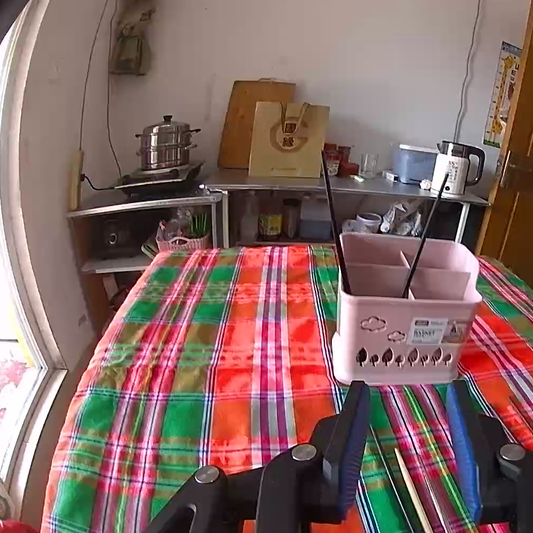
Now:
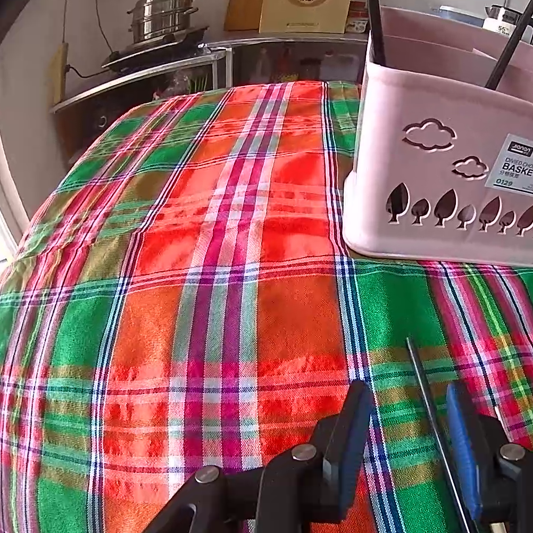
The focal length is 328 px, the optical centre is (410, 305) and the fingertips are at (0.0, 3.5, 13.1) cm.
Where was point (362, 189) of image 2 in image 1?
[343, 351]
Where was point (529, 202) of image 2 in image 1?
[434, 348]
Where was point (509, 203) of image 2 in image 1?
[422, 350]
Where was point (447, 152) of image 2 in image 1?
[383, 331]
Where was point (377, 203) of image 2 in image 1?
[351, 359]
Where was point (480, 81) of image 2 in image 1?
[399, 287]
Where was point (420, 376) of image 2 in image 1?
[377, 443]
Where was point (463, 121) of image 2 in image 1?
[389, 315]
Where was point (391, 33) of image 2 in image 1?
[350, 260]
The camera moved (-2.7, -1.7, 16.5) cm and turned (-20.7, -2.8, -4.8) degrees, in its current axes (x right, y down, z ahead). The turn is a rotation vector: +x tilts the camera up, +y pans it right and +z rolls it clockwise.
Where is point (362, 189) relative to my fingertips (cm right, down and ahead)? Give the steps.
Same point in image 1: (343, 351)
Lens distortion: too large to triangulate
Depth by eye ~ 16.8 cm
Right of the camera ~ -2.6 cm
Down from the camera ~ -6.3 cm
From the fingertips = (right, down, depth) - fingertips = (-2.6, -6.3, 16.8) - (0.0, 3.5, 13.1) = (-2.6, -9.8, 3.7) cm
Between the fingers? no
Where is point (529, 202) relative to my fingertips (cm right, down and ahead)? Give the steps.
Same point in image 1: (434, 348)
Lens distortion: too large to triangulate
Depth by eye ~ 18.0 cm
Right of the camera ~ 7.1 cm
Down from the camera ~ -6.2 cm
From the fingertips = (right, down, depth) - fingertips = (7.1, -6.2, 18.0) - (0.0, 3.5, 13.1) = (7.1, -9.7, 4.9) cm
Between the fingers? no
